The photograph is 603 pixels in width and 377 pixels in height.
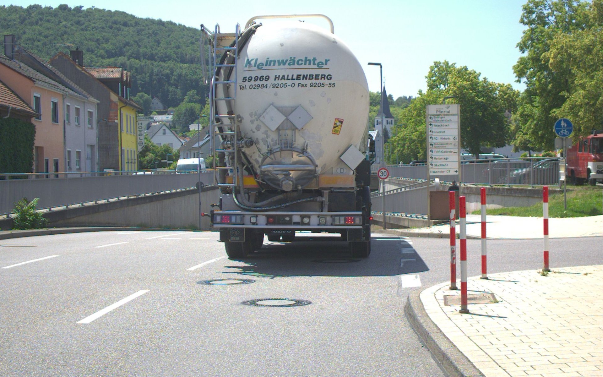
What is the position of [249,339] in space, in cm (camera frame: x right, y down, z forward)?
(-45, 139, 972)

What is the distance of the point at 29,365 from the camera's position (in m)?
8.36

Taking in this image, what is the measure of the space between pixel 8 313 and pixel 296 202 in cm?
605

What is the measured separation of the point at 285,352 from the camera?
9.11 m

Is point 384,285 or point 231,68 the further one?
point 231,68

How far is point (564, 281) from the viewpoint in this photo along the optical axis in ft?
40.9

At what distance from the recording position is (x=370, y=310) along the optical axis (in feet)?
38.5

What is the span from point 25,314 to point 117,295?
1809mm

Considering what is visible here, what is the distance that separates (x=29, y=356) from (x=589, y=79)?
117 ft

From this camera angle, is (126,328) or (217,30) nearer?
(126,328)

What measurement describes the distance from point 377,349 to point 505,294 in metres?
2.81

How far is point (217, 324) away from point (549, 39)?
144ft

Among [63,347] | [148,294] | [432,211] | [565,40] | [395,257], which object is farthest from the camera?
[565,40]

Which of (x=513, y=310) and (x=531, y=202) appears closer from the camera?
(x=513, y=310)

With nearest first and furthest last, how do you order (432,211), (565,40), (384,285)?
(384,285) < (432,211) < (565,40)

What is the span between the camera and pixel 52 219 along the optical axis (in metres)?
35.1

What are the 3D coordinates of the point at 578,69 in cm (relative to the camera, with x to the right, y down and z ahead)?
(1286, -528, 4962)

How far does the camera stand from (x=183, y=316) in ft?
36.5

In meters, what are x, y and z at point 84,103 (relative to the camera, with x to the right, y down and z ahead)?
(-14.58, -5.43, 72.85)

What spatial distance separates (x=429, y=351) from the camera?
903cm

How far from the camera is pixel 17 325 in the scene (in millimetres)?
10341

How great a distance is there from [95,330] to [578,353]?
4572 millimetres

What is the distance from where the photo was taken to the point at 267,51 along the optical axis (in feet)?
53.0
